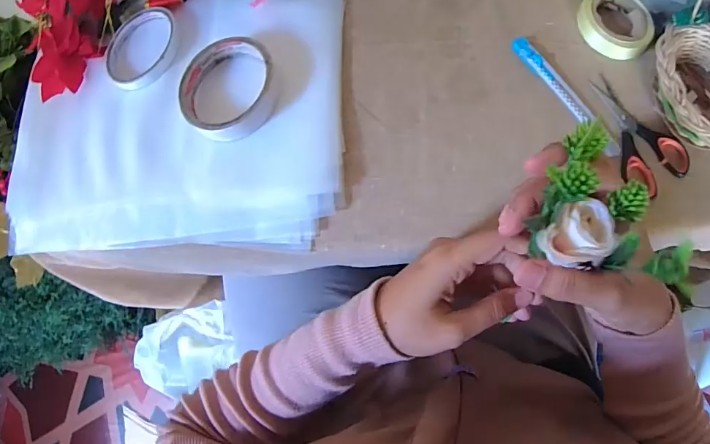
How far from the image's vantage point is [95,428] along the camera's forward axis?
913 millimetres

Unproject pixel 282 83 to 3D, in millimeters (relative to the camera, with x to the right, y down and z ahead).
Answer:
(-63, -111, 356)

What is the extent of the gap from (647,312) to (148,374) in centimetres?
80.7

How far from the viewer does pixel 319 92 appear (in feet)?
1.159

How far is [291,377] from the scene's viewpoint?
0.307 metres

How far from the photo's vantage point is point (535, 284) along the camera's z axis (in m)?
0.212

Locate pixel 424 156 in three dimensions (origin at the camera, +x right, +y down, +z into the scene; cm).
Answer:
(5.4, -5.1, 34.5)

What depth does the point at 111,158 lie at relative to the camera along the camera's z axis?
369 millimetres

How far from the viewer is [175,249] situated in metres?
0.357

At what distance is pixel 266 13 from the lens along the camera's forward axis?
14.85 inches

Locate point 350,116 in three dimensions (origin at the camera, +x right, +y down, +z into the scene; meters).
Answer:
(-0.005, -0.083, 0.353)

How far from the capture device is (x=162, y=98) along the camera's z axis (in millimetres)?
372

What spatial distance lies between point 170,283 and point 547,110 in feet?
1.924

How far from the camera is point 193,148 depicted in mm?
360
